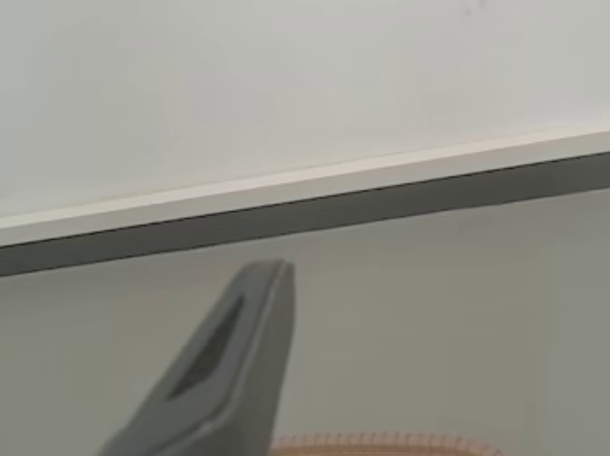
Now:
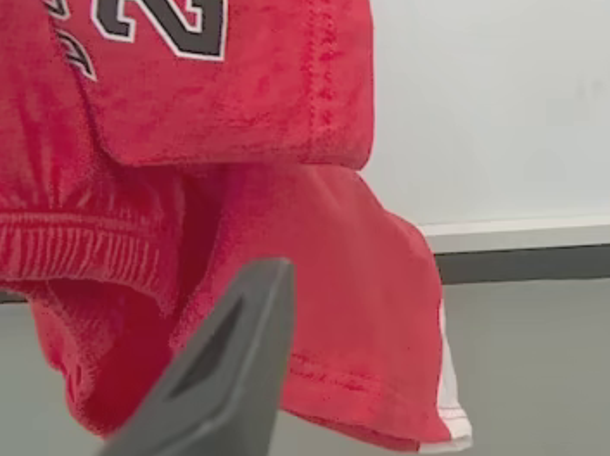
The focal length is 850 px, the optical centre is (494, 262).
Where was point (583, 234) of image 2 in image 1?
[486, 158]
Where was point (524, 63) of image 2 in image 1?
out of view
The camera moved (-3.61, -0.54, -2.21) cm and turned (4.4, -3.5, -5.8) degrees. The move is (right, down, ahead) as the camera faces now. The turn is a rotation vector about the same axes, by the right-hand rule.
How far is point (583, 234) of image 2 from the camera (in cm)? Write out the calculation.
Same point in image 1: (486, 158)
Lens distortion: small
Corrected for the turn = (486, 158) rotated by (-4.4, 3.5, 5.8) degrees = (545, 226)
Shift in x = 545 - 583 = -38 px
Pixels from centre = 545 - 494 = 51 px
Depth = (focal length * move right - pixels from centre * move ahead) / shift = (850 * (-3.61) - 51 * (-2.21)) / (-38) = (-3068.5 - (-112.71)) / (-38) = -2955.79 / (-38) = 77.8 cm
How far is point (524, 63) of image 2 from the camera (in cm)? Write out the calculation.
Same point in image 1: out of view, so can't triangulate
Estimated depth: about 68.1 cm
